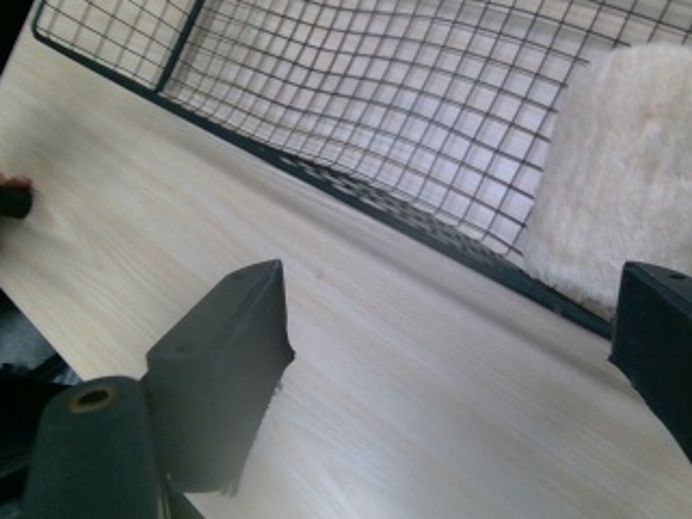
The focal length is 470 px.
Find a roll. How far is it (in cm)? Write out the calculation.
Location: (647, 161)
Endpoints: (602, 317), (691, 48)
Span in the image = √((691 − 602)² + (317 − 48)²) = 283 px
Actual span ≈ 8.1 cm
Distance from the camera = focal length × actual span ÷ span in the image = 470 × 8.1 ÷ 283 = 13.5 cm
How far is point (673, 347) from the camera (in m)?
0.08
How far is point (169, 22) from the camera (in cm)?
33.4
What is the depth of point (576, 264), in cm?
14.4
